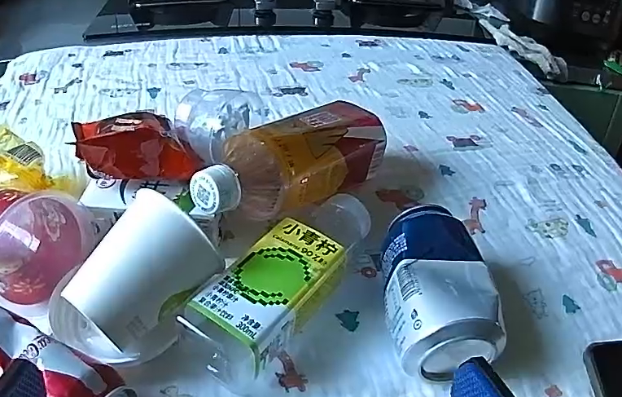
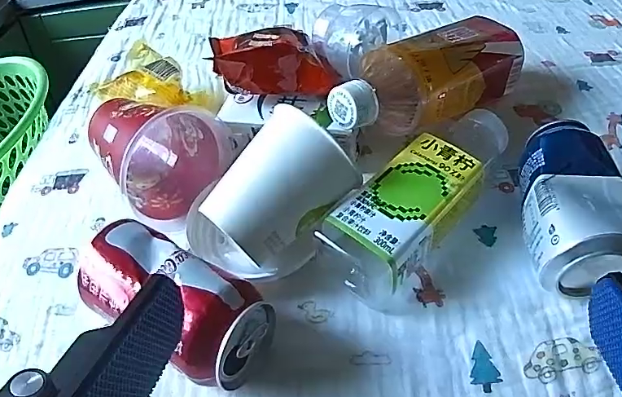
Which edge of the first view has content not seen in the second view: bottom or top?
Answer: Top
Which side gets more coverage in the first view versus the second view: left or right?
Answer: Right
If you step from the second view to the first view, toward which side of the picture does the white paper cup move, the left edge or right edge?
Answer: Left edge
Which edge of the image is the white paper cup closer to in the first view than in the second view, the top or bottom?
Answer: Bottom
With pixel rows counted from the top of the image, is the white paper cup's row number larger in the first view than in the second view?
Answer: Yes
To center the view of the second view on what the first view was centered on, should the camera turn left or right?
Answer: Right
